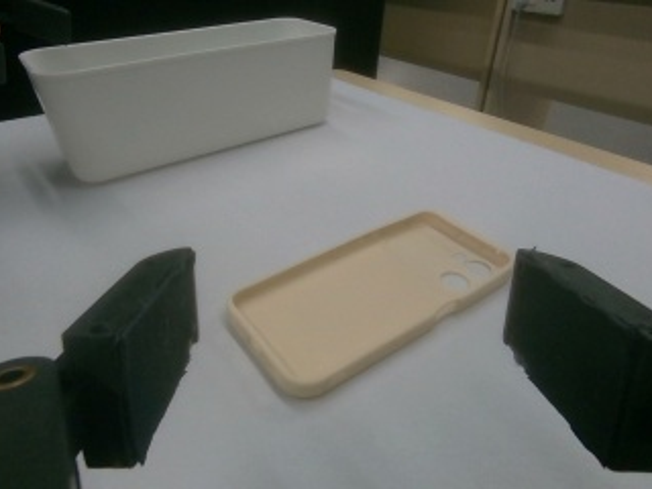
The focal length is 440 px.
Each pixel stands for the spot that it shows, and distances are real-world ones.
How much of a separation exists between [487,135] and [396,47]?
1.769 metres

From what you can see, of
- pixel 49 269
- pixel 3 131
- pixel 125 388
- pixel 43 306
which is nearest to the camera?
pixel 125 388

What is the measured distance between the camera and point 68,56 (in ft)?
1.249

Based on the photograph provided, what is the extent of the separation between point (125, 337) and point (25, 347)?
21.4 cm

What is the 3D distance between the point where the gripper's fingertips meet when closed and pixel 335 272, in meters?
0.173

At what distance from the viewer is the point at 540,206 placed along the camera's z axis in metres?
0.352

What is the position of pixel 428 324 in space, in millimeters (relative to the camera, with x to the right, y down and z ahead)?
(56, 44, 245)

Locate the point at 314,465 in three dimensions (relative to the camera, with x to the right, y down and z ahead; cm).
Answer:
(-0.5, 9.1, 18.3)

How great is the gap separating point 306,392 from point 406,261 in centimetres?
12.1

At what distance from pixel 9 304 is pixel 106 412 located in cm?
24.4

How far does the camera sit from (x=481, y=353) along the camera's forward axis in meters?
0.234

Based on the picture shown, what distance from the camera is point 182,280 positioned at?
0.085 m

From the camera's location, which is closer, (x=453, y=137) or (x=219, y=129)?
(x=219, y=129)

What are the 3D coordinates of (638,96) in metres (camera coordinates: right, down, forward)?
(1.009, -0.478, 1.453)

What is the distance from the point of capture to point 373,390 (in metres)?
0.214

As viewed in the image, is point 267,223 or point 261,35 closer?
point 267,223

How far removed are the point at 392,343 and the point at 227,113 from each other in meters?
0.272

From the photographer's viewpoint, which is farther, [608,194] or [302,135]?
[302,135]

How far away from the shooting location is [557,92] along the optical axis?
1.630 m

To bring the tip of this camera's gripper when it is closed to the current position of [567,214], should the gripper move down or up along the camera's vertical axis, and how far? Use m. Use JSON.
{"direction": "up", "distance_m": 0.029}

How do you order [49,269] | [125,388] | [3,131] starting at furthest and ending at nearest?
[3,131] > [49,269] > [125,388]

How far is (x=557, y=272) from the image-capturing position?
0.283 ft

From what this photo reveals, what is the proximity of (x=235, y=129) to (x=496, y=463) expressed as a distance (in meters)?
0.343

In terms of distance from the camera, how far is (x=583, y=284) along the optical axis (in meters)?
0.082

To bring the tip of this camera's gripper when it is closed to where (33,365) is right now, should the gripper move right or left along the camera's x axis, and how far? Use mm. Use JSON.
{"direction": "left", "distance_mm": 47}

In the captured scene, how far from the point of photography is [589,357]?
75 mm

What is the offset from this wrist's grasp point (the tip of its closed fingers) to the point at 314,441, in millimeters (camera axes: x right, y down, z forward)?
(-10, 79, 79)
